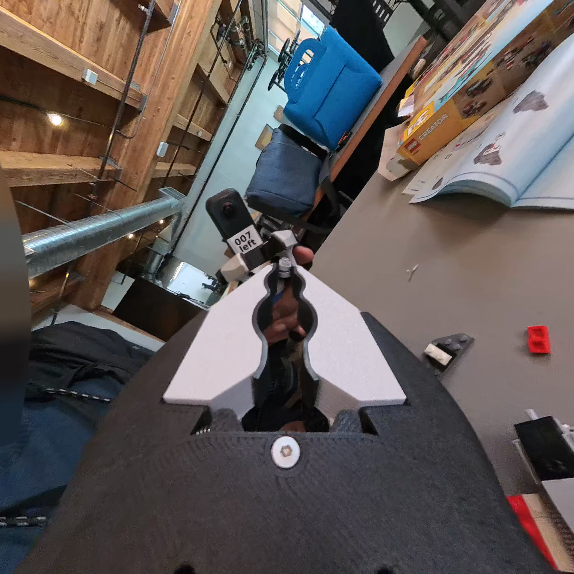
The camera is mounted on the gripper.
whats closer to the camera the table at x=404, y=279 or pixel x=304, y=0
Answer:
The table at x=404, y=279
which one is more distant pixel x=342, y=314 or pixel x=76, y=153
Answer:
Pixel x=76, y=153
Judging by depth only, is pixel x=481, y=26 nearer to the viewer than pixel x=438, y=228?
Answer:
No
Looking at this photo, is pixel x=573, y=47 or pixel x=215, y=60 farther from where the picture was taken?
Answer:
Pixel x=215, y=60
